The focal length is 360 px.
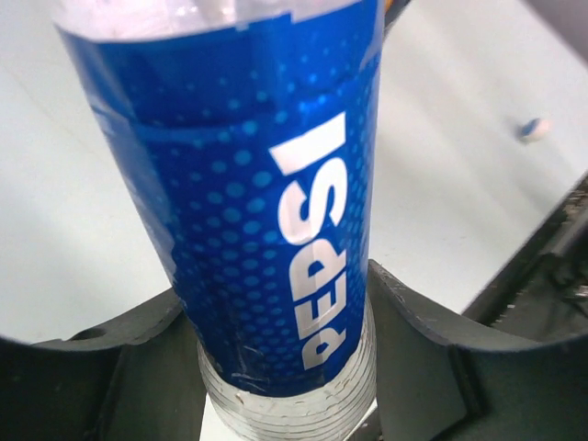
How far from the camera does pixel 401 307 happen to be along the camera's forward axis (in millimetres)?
92

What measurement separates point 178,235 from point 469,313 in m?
0.40

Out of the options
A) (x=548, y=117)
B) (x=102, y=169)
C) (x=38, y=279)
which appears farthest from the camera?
(x=548, y=117)

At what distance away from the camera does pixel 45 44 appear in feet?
1.23

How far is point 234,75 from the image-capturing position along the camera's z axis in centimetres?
4.6

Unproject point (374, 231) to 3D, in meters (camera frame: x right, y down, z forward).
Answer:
(0.084, 0.008, 0.393)

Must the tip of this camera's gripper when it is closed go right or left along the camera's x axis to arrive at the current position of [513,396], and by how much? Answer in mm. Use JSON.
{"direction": "right", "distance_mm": 30}

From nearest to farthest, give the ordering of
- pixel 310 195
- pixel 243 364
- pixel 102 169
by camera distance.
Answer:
pixel 310 195 < pixel 243 364 < pixel 102 169

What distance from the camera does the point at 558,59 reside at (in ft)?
1.76

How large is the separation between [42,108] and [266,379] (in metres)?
0.40

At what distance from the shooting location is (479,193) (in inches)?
17.22

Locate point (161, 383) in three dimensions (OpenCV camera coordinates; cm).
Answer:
(-3.2, 3.8, 8.5)

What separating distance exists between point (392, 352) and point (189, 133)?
0.258ft

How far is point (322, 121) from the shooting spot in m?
0.06

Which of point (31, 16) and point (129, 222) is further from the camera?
point (31, 16)

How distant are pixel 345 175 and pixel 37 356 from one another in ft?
0.17

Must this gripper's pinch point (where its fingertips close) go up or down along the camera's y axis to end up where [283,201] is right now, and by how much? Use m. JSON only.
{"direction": "up", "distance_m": 0.021}

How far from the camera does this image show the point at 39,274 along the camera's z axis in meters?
0.31

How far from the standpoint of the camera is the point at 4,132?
1.119ft

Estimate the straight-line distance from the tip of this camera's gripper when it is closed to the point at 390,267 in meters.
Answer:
0.26

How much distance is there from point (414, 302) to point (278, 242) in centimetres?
5.0

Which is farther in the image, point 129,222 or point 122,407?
point 129,222

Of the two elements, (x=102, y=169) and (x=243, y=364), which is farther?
(x=102, y=169)

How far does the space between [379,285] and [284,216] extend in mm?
62

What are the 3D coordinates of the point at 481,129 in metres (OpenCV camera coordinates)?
(0.242, -0.123, 0.467)

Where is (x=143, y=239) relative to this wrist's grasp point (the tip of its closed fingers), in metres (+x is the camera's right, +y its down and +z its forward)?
(-0.144, -0.002, 0.191)

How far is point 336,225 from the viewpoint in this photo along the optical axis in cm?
6.9
